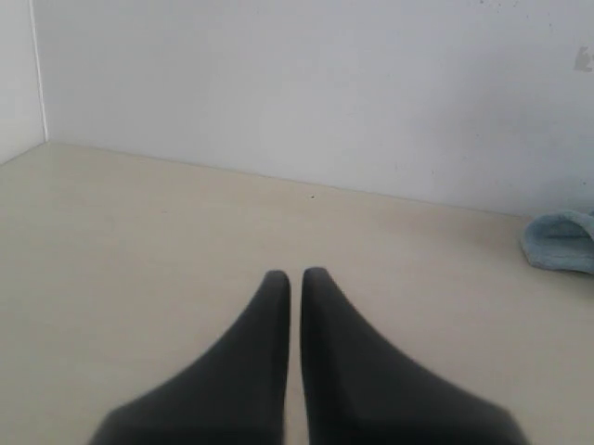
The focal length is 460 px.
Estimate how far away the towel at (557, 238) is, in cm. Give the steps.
Physical size: about 7.5 cm
Edge pixels: (557, 212), (557, 270)
Size in the image = 270 - 212 = 58 px
Depth = focal length * physical size / size in the image = 460 * 7.5 / 58 = 59.5 cm
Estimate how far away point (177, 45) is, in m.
0.624
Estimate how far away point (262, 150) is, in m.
0.684
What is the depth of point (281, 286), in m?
0.103
